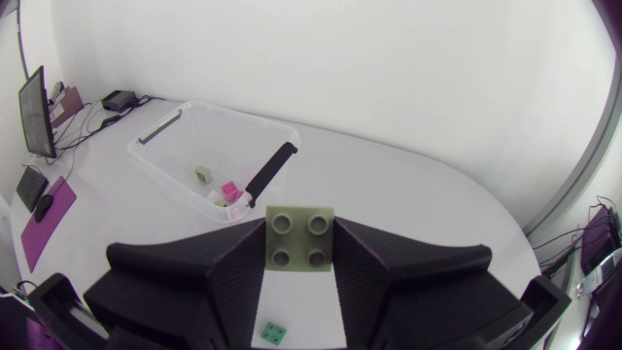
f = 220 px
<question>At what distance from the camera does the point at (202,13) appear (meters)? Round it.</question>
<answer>0.52 meters.</answer>
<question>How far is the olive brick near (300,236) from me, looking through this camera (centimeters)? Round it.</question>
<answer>10 centimeters.</answer>
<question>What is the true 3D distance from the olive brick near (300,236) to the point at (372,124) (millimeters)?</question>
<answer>576 millimeters.</answer>
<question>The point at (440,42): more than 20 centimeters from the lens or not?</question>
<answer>Yes.</answer>
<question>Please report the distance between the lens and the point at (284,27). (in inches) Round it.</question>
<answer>20 inches.</answer>
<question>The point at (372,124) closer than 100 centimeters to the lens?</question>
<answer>Yes.</answer>
